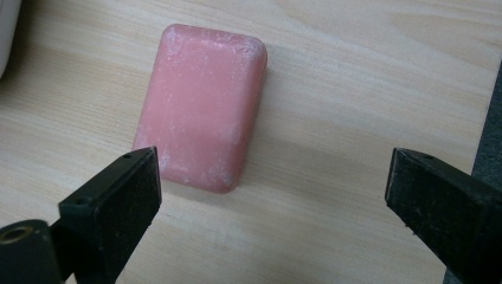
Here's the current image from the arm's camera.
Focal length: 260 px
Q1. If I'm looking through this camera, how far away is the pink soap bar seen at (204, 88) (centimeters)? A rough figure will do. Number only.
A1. 12

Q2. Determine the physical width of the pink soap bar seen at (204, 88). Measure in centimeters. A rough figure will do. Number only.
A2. 5

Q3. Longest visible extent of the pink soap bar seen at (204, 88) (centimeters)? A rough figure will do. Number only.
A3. 7

